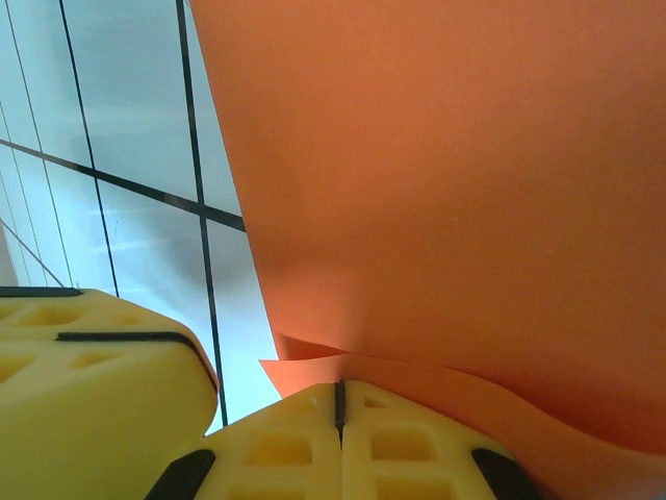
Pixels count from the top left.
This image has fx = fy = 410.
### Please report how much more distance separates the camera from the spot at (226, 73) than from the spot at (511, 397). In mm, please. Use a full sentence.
The depth gap between the spot at (511, 397) and the farther spot at (226, 73) is 34 mm.

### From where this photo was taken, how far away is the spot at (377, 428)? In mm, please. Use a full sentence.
The distance from the camera to the spot at (377, 428) is 70 mm.

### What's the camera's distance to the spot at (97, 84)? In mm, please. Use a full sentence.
From the lens, the spot at (97, 84) is about 160 mm away.

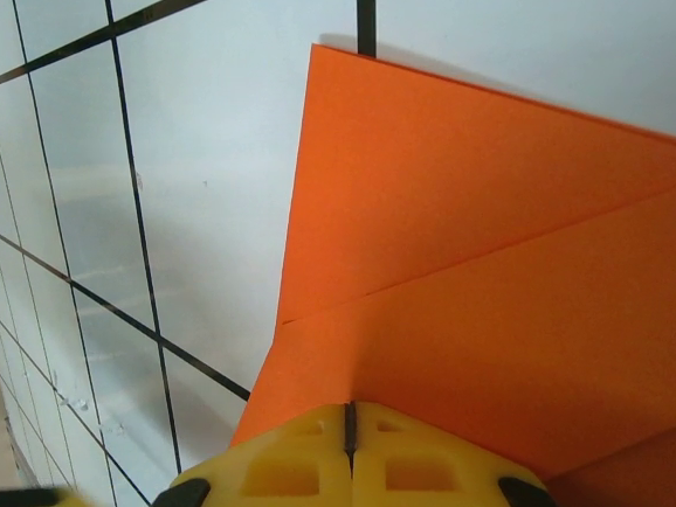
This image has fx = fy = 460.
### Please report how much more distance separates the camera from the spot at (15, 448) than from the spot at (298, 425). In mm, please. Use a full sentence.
The depth gap between the spot at (298, 425) and the farther spot at (15, 448) is 530 mm.

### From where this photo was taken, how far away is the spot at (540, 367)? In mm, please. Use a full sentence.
The distance from the camera to the spot at (540, 367) is 64 mm.

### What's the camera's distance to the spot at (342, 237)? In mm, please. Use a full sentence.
From the lens, the spot at (342, 237) is about 85 mm away.

